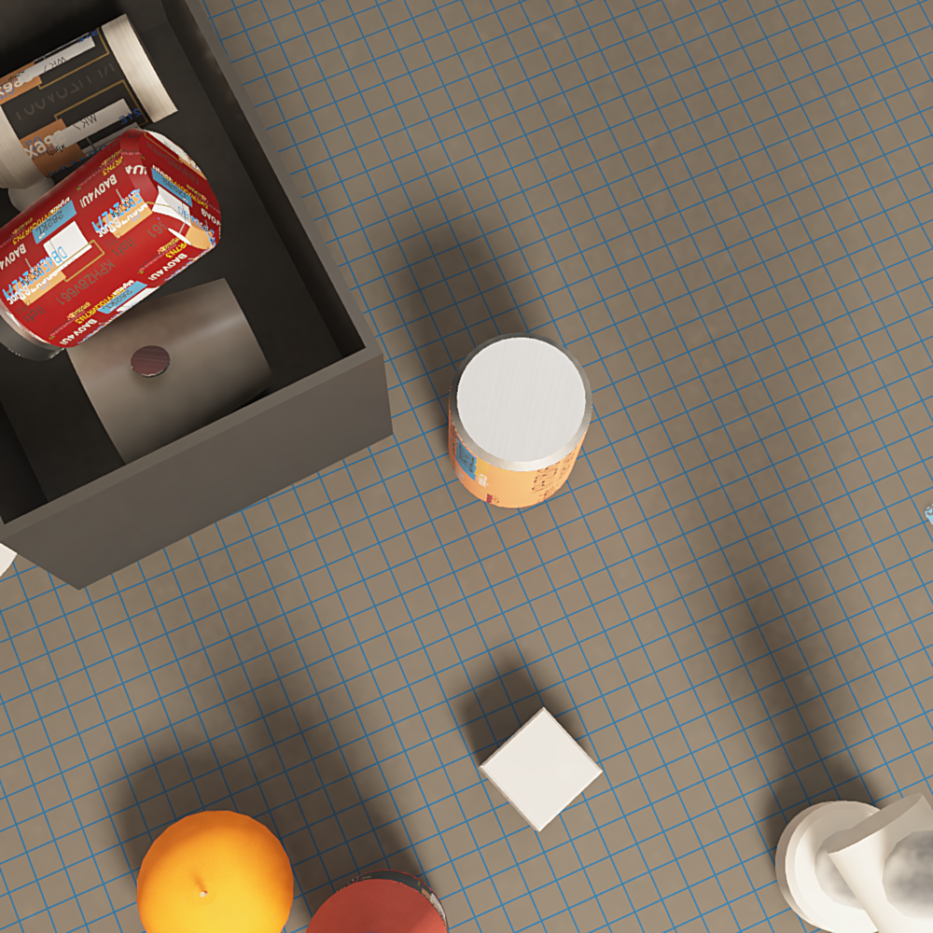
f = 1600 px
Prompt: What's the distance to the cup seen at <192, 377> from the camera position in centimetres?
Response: The cup seen at <192, 377> appears at a camera distance of 85.1 cm.

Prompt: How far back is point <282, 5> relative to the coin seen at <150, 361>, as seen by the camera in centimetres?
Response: Depth-wise, point <282, 5> exceeds the coin seen at <150, 361> by 14.7 cm.

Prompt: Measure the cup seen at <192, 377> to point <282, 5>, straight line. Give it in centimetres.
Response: In the real scene, the cup seen at <192, 377> and point <282, 5> are separated by 27.4 cm, point to point.

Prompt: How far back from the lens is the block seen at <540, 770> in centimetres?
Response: The photo places the block seen at <540, 770> at a depth of 84.5 cm.

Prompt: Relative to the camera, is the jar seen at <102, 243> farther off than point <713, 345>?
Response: no

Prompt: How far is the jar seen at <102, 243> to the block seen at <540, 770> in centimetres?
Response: The distance of the jar seen at <102, 243> from the block seen at <540, 770> is about 35.2 cm.

